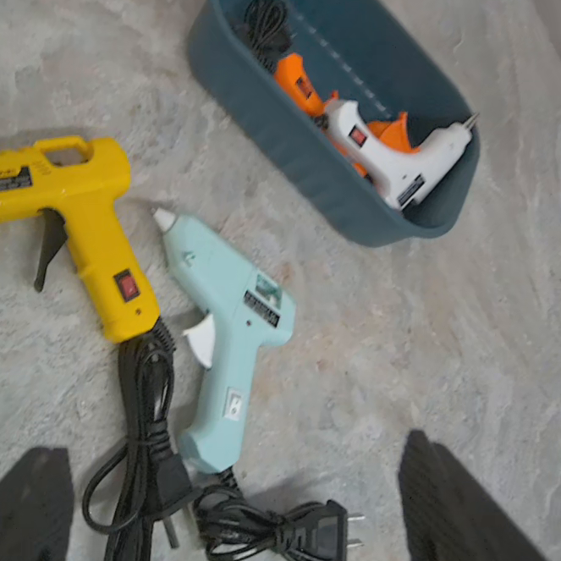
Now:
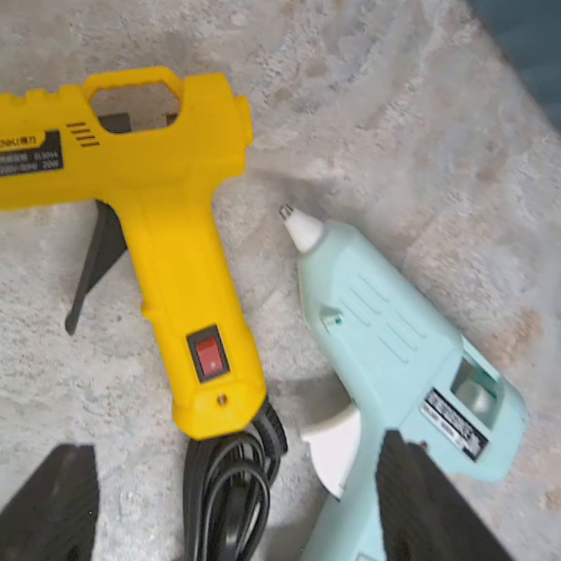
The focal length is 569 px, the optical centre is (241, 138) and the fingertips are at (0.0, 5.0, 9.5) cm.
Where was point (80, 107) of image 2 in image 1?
[37, 154]
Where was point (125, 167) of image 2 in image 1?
[67, 185]
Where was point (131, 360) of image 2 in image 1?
[72, 316]
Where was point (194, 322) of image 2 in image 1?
[116, 268]
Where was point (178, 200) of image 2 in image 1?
[97, 203]
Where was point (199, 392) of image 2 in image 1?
[124, 308]
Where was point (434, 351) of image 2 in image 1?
[244, 270]
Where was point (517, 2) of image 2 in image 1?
[247, 98]
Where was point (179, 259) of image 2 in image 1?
[102, 235]
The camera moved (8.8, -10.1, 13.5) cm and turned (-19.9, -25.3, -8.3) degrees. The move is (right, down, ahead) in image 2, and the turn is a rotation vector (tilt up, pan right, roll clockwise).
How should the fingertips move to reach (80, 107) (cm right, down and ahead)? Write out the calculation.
Match in image 1: (37, 154)
Lens distortion: small
With the camera's turn undone = (37, 154) rotated by (19.9, 25.3, 8.3) degrees = (309, -60)
Parallax in x = 309 - 80 = 229 px
Pixels from centre = 309 - 241 = 68 px
Depth = (focal length × move right - pixels from centre × move ahead) / parallax = (569 × 8.8 - 68 × 13.5) / 229 = (5007.2 - 918) / 229 = 4089.2 / 229 = 17.9 cm
Right of the camera = (x - centre x) × depth / focal length = (80 - 241) × 17.9 / 569 = -5.1 cm
Down from the camera = (y - centre y) × depth / focal length = (107 - 138) × 17.9 / 569 = -1.0 cm
From the fingertips = (right, down, depth) - fingertips = (-5.1, -1.0, 17.9) - (0.0, 5.0, 9.5) = (-5.1, -6.0, 8.4) cm
Between the fingers? no
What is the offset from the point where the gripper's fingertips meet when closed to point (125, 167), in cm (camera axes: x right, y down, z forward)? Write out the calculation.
Match in image 1: (67, 185)
Lens distortion: small
With the camera's turn undone = (67, 185) rotated by (19.9, 25.3, 8.3) degrees = (334, -25)
Parallax in x = 334 - 125 = 209 px
Pixels from centre = 334 - 241 = 93 px
Depth = (focal length × move right - pixels from centre × move ahead) / parallax = (569 × 8.8 - 93 × 13.5) / 209 = (5007.2 - 1255.5) / 209 = 3751.7 / 209 = 18.0 cm
Right of the camera = (x - centre x) × depth / focal length = (125 - 241) × 18.0 / 569 = -3.7 cm
Down from the camera = (y - centre y) × depth / focal length = (167 - 138) × 18.0 / 569 = 0.9 cm
From the fingertips = (right, down, depth) - fingertips = (-3.7, 0.9, 18.0) - (0.0, 5.0, 9.5) = (-3.7, -4.1, 8.5) cm
Between the fingers? no
